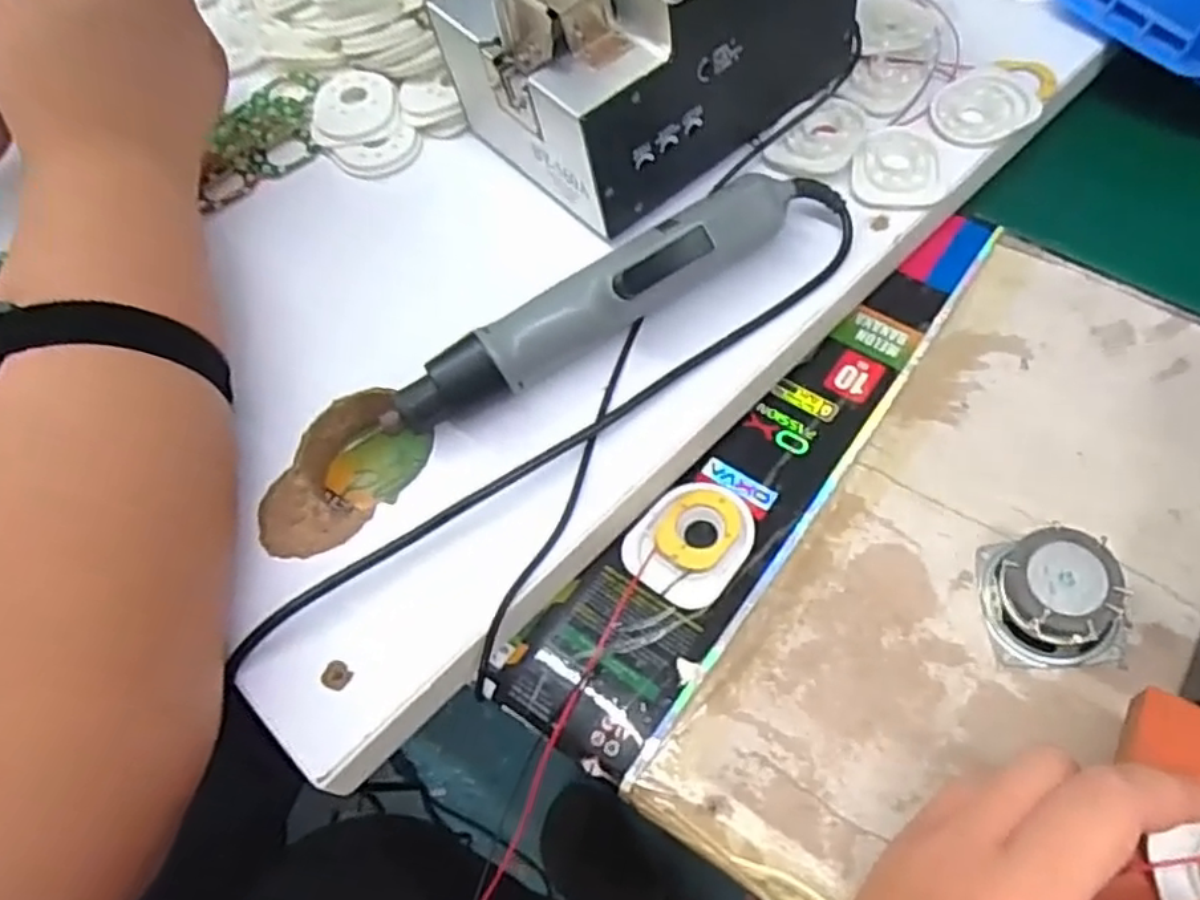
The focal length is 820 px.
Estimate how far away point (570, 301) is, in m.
0.367
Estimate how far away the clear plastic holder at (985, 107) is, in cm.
45.9
